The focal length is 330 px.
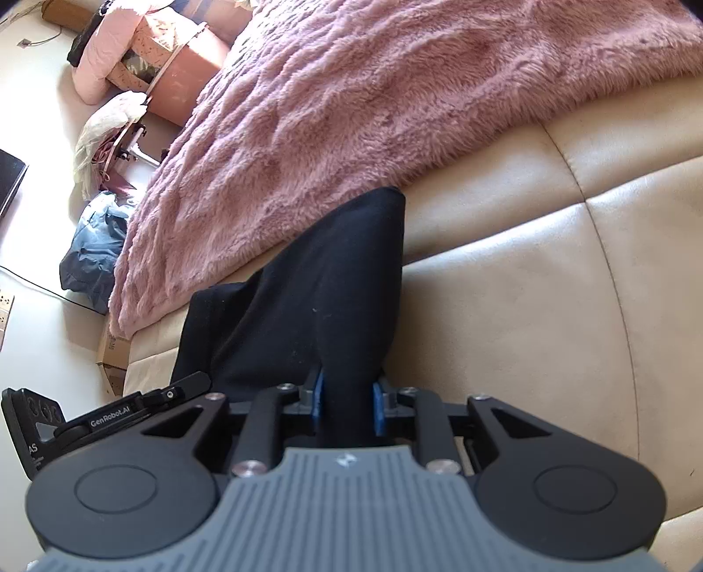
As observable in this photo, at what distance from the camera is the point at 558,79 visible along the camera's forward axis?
15.1 centimetres

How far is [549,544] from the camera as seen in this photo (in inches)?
1.28

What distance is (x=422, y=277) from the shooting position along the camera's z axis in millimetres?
201

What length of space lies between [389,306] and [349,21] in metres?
0.339

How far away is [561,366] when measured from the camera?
0.433 feet

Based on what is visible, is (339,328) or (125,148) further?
(125,148)

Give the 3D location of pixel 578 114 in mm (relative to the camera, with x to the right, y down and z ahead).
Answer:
(154, -121, 154)

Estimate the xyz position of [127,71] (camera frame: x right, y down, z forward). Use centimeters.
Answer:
(-125.7, -127.9, 121.8)

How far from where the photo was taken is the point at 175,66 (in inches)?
50.83

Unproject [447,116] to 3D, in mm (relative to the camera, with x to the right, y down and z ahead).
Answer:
(71, -126, 201)

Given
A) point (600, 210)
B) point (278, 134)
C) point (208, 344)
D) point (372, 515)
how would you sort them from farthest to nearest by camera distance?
point (278, 134) → point (208, 344) → point (600, 210) → point (372, 515)

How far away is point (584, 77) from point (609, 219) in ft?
0.346

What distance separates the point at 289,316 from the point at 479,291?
11.1cm

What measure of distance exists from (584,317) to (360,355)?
4.40 inches

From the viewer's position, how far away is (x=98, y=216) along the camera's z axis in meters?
1.130

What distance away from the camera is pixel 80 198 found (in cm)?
122.6

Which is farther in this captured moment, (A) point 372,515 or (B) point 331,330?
(B) point 331,330

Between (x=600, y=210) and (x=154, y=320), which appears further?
(x=154, y=320)

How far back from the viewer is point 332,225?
189 millimetres

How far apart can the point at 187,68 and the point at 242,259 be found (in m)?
1.750

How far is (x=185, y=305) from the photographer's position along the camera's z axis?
441 millimetres

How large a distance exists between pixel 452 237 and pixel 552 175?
0.252ft

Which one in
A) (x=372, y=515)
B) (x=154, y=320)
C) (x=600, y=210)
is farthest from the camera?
(x=154, y=320)
